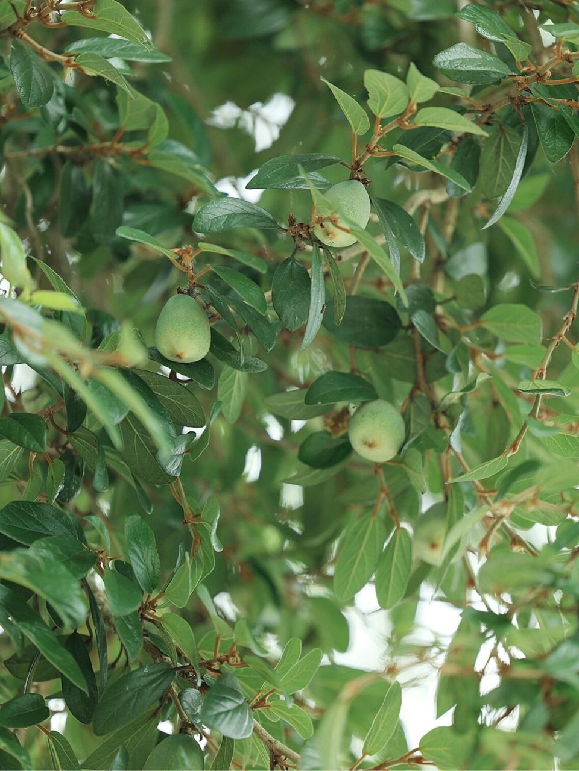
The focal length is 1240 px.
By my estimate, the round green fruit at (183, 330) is 81 centimeters from the camera.
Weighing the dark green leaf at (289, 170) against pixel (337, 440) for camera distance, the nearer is the dark green leaf at (289, 170).
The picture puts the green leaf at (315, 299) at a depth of 78 centimeters.
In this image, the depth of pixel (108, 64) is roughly 87 centimeters.
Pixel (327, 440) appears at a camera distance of 99 centimeters.
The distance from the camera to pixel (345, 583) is 97 centimeters.
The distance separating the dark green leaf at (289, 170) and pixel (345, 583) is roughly 33 centimeters.
